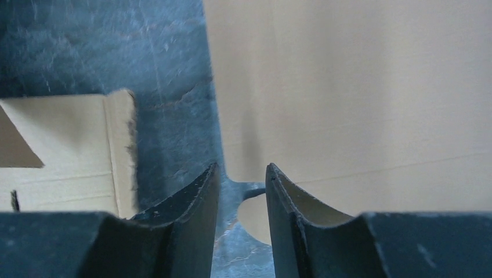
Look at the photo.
<question>How far in the gripper's pointing direction does the cardboard at [67, 135] lie beyond the fingertips? Tell me briefly.</question>
<answer>5.0 cm along the approach axis.</answer>
<question>Is the cardboard at [67, 135] right of the gripper or left of it? Tell me briefly.</question>
<answer>Left, no doubt.</answer>
